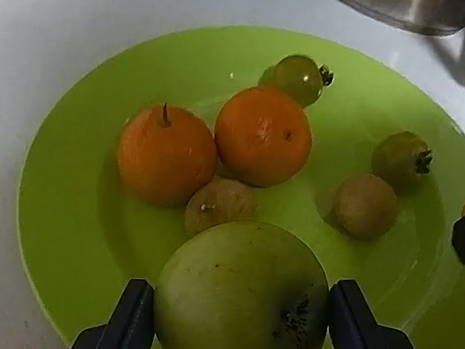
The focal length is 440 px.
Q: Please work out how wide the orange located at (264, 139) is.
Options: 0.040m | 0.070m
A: 0.040m
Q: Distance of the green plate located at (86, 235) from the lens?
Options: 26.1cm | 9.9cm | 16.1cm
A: 16.1cm
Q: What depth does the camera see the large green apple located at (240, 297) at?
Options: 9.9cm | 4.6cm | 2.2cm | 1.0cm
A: 9.9cm
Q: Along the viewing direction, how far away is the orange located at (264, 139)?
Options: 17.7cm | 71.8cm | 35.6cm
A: 17.7cm
